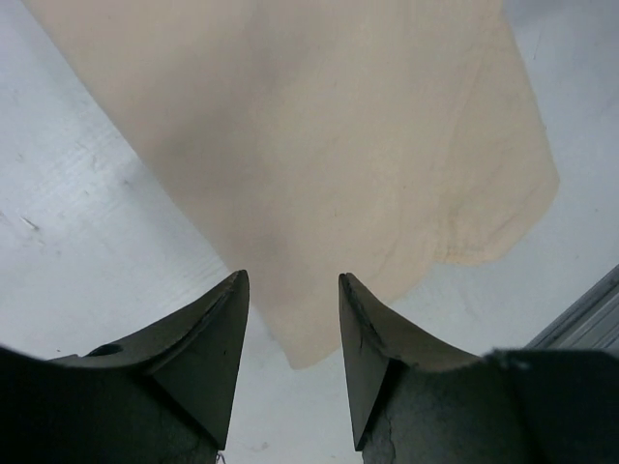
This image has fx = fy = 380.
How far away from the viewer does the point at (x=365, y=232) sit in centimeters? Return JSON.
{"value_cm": 32.7}
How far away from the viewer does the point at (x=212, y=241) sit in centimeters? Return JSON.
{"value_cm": 29.7}
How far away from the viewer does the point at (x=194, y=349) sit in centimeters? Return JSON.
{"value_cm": 8.1}
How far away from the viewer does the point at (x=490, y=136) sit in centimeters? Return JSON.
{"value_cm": 31.7}
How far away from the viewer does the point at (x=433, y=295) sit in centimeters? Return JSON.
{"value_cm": 38.3}
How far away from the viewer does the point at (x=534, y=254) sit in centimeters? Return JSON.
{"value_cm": 41.4}
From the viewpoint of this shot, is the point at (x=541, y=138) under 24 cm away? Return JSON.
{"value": false}
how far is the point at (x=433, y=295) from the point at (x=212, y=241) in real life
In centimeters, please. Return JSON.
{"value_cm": 22.6}
